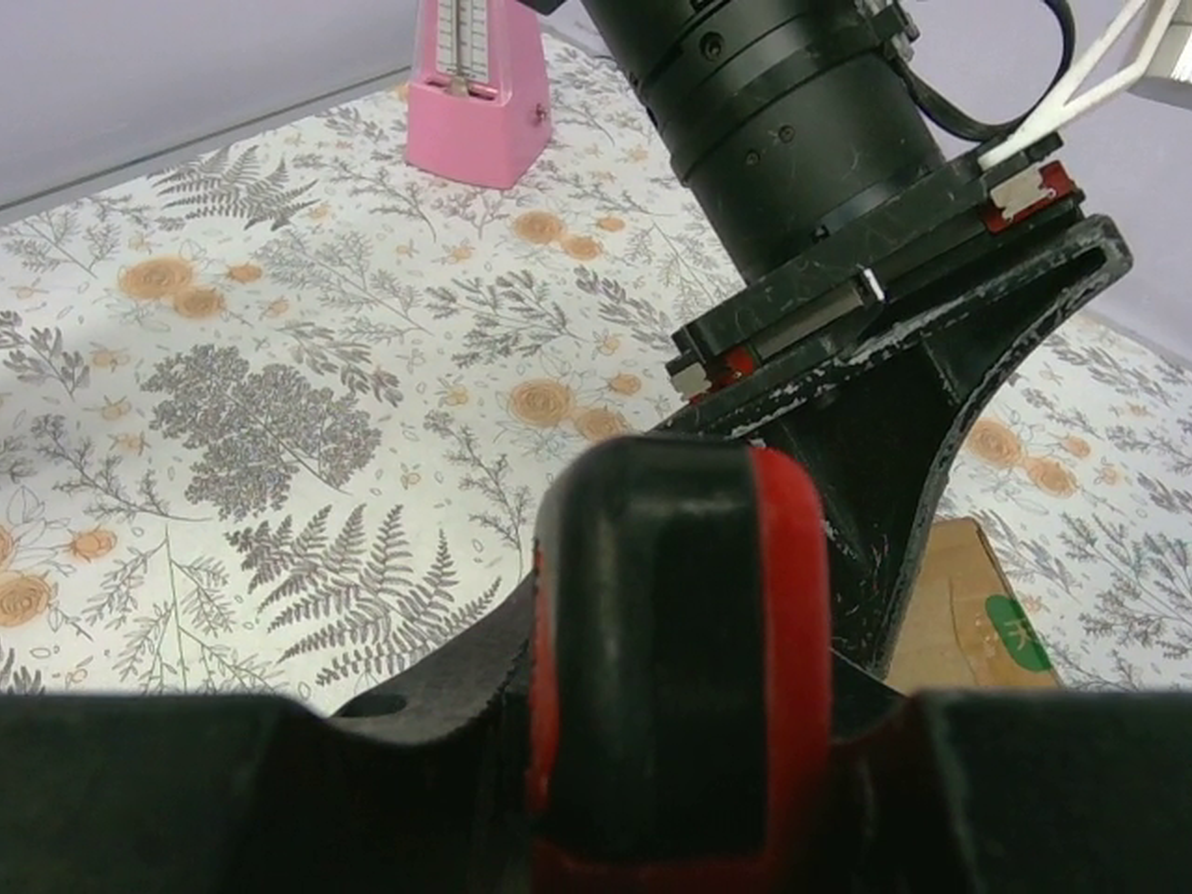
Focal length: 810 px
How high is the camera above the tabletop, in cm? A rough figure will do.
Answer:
approx. 37 cm
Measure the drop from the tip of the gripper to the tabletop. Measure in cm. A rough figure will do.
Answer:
approx. 24 cm
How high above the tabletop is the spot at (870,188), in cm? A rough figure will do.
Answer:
approx. 27 cm
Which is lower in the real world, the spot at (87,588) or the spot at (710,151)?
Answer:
the spot at (87,588)
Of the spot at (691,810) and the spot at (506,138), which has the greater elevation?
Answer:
the spot at (691,810)
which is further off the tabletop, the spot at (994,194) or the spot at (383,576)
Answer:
the spot at (994,194)
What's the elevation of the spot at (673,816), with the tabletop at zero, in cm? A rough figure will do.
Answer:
approx. 31 cm
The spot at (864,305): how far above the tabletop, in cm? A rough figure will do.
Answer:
approx. 26 cm
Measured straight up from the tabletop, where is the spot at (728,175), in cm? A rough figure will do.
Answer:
approx. 27 cm
